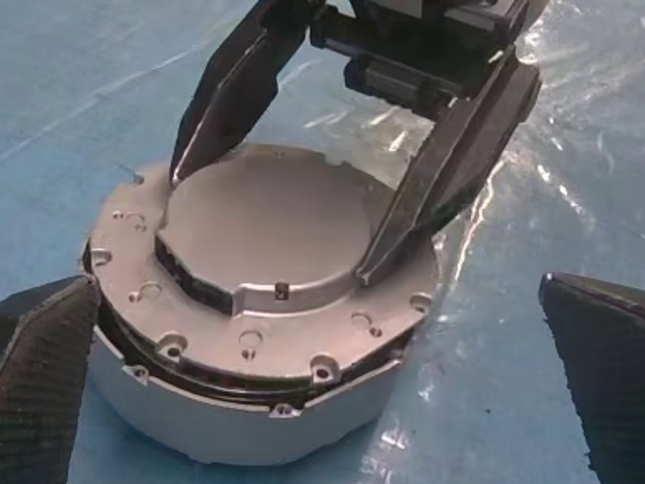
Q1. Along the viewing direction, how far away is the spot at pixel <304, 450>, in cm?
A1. About 15.9 centimetres.

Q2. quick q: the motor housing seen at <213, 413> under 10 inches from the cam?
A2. yes

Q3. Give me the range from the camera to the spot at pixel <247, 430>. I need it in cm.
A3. The camera is 14.8 centimetres from the spot at pixel <247, 430>.

